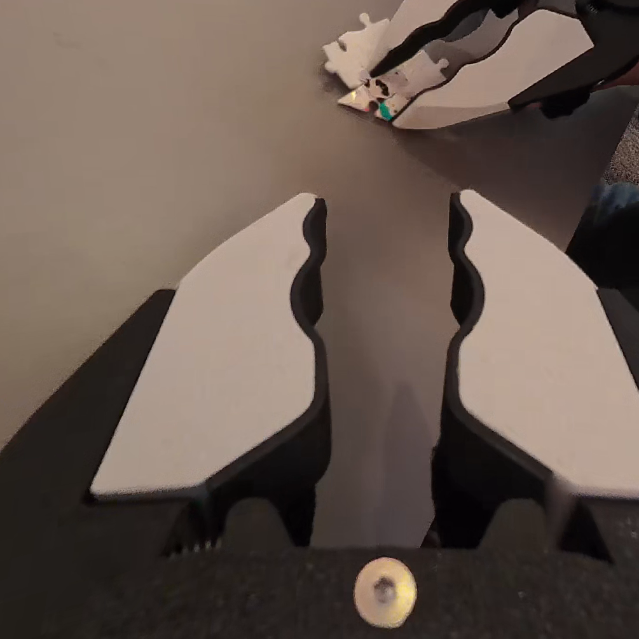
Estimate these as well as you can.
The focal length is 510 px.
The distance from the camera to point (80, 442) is 8 cm.
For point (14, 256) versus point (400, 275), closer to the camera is point (14, 256).
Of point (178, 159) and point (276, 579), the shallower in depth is point (276, 579).
